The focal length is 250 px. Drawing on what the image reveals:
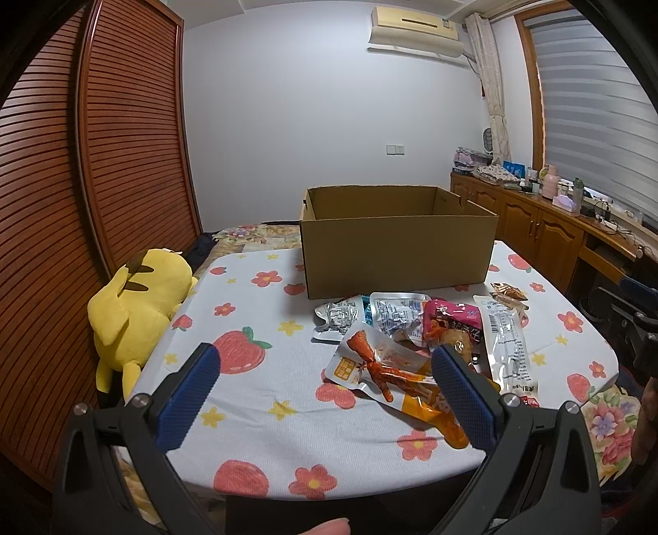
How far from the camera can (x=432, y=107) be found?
5.953 ft

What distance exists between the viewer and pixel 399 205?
539 mm

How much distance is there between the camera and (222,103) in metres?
1.682

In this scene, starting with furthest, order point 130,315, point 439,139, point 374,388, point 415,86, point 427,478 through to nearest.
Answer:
1. point 439,139
2. point 415,86
3. point 130,315
4. point 374,388
5. point 427,478

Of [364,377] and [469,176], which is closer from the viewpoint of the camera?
[364,377]

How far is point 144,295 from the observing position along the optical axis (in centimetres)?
54.6

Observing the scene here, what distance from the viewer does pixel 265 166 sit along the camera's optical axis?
6.608 feet

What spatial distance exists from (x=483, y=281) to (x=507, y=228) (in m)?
1.522

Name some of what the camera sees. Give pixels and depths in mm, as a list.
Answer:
- orange packet (383, 371): 224 mm

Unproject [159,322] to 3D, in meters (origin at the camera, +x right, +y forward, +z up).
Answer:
(-0.439, 0.546, -0.129)

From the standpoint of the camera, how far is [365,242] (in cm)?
33.1

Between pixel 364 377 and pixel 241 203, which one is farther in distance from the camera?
pixel 241 203

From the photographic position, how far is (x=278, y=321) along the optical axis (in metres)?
0.336

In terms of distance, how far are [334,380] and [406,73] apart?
2.462m

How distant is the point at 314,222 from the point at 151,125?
38.81 inches

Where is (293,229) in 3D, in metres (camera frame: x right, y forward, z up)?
(-0.203, 1.478, 0.261)

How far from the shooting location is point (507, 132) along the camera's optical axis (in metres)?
1.543

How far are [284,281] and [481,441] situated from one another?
1.297 feet
